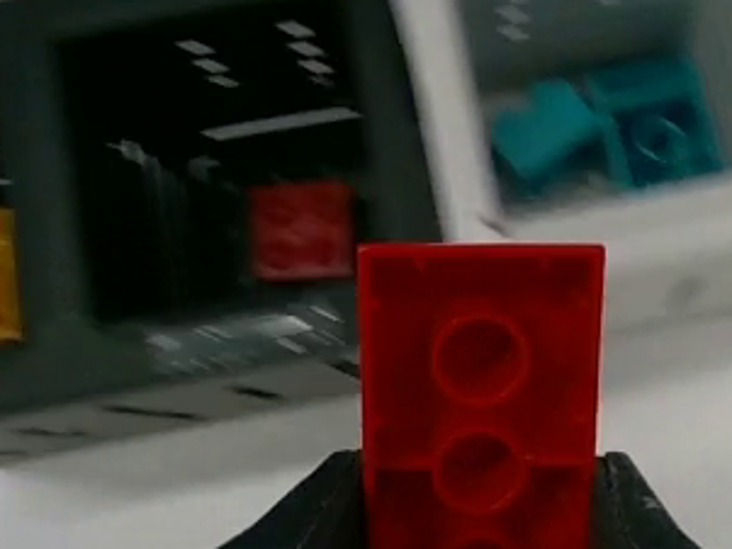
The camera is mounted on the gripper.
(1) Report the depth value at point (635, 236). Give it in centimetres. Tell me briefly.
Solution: It's 22.3 cm away.
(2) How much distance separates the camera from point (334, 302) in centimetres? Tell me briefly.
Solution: The camera is 23.3 cm from point (334, 302).
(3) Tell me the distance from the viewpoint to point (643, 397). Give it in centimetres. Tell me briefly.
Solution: I'd say 34.1 cm.
